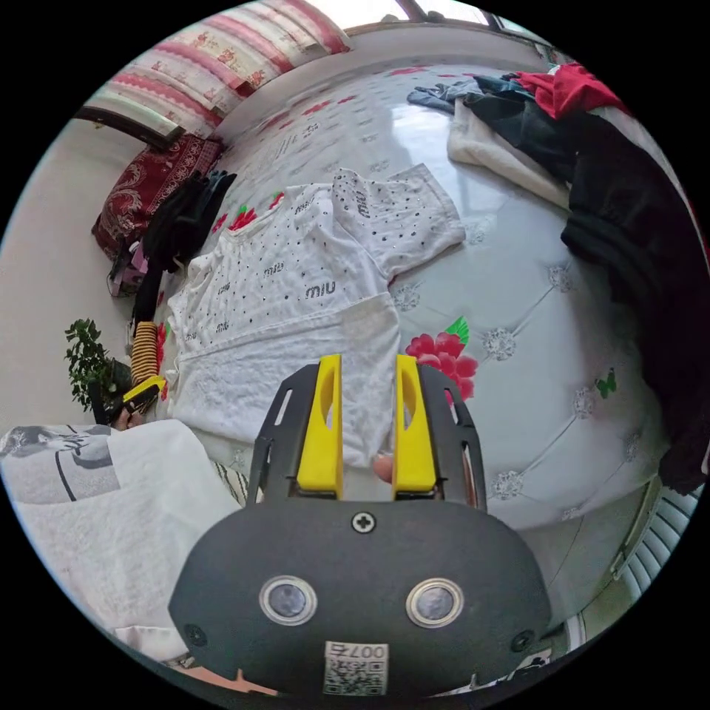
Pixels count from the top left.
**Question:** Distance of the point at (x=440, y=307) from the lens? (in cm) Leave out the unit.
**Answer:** 23

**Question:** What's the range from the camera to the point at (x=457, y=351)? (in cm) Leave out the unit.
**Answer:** 22

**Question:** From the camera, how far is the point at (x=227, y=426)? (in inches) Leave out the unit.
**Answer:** 14

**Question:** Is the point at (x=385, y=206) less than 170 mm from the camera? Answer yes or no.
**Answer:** No

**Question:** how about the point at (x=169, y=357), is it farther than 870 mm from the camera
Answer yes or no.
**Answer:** No

